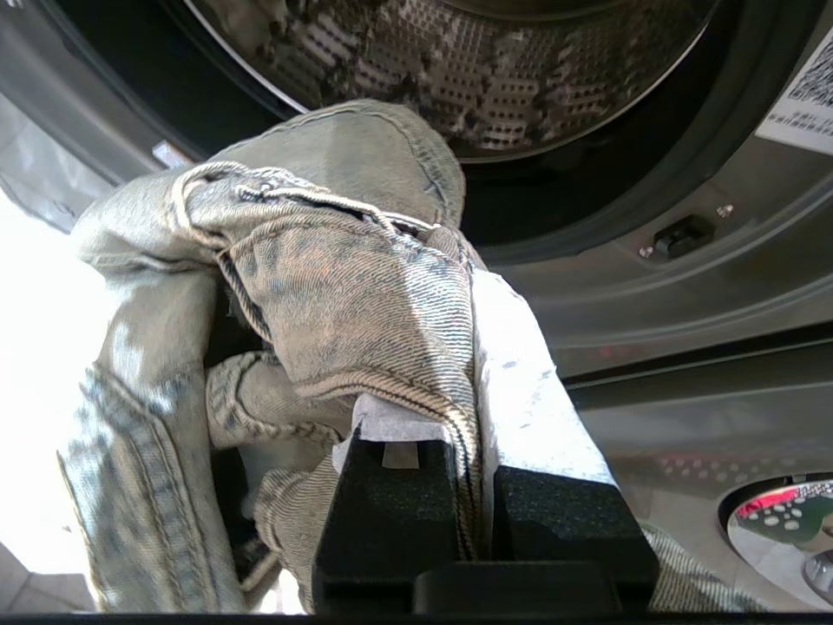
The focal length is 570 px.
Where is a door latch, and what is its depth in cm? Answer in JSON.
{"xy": [678, 236], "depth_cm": 36.0}
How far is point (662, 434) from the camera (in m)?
0.52
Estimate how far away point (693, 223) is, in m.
0.35
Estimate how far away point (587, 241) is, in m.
0.40
